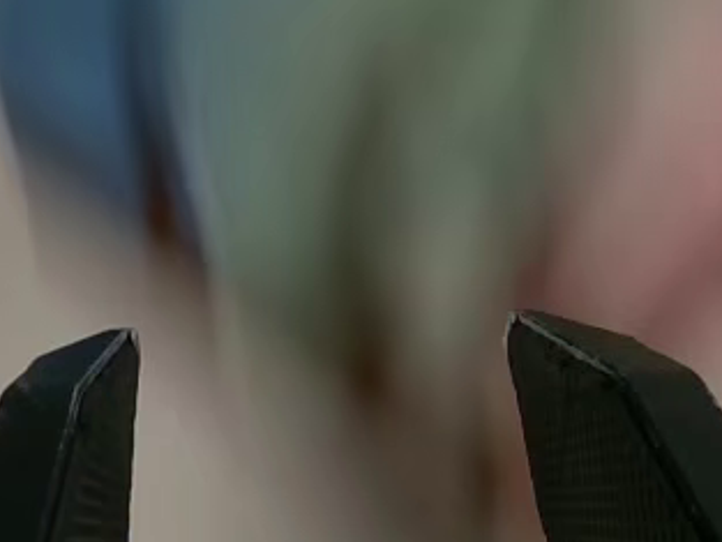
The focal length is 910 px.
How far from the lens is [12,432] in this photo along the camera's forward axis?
7.0 cm

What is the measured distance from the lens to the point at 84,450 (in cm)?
7.1

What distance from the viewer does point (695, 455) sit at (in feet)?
0.238

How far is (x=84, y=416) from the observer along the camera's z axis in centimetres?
7.2

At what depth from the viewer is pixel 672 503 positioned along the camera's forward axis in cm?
7.0

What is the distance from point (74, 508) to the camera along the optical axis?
0.221 feet

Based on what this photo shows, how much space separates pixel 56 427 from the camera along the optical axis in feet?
0.231

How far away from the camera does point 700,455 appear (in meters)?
0.073

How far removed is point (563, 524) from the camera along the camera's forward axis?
0.287ft
